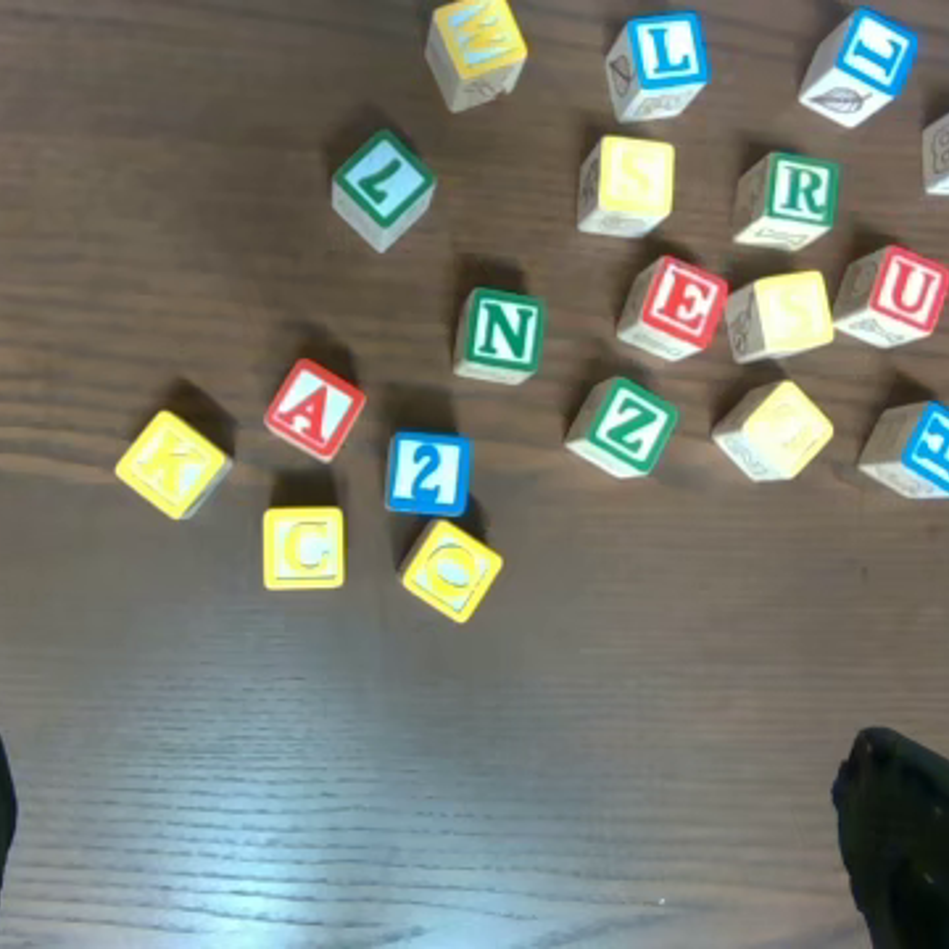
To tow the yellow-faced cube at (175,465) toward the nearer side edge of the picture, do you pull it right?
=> No.
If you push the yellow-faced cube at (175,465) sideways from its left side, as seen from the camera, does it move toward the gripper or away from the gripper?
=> Toward the gripper.
